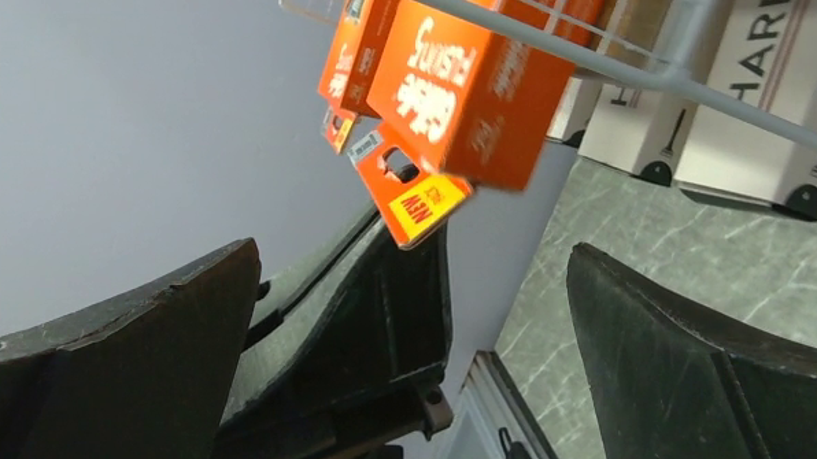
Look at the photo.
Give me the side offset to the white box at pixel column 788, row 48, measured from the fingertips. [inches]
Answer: That's 6.1 in right.
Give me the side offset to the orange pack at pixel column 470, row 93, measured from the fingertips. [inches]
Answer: That's 0.6 in right.
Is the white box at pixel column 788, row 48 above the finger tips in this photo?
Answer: Yes.
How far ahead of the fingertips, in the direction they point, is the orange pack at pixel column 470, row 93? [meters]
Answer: 0.018 m along the approach axis.
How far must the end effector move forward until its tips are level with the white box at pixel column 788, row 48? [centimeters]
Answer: Approximately 10.5 cm.
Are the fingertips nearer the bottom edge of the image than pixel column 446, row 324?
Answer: No.
